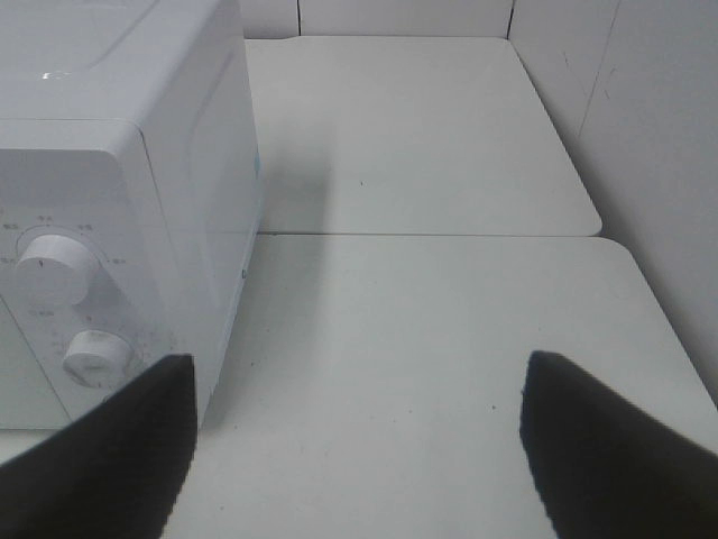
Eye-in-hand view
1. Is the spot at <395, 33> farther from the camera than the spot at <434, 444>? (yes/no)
Yes.
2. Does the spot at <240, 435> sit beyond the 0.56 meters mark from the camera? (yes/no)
No.
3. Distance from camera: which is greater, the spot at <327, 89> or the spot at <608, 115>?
The spot at <327, 89>.
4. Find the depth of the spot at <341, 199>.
Approximately 0.67 meters.
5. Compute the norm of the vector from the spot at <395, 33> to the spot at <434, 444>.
Approximately 0.82 meters.
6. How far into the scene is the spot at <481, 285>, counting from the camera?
Approximately 0.56 meters.
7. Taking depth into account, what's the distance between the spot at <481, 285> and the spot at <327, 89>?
Approximately 0.48 meters.
